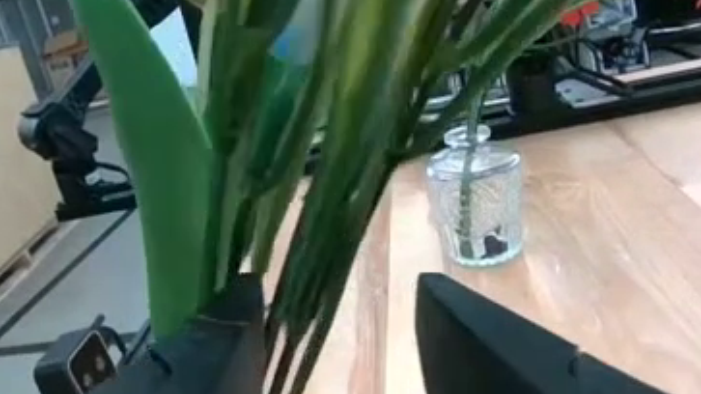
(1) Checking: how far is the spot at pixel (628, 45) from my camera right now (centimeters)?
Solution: It's 223.0 cm away.
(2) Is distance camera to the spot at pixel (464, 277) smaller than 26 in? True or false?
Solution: true
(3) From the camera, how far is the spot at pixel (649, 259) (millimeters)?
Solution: That's 445 mm.
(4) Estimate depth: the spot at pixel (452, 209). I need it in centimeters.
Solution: Somewhere near 48.4 cm.
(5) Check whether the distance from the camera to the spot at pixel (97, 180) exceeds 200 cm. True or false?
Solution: false
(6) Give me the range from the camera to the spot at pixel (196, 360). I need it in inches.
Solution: Looks like 2.8 in.
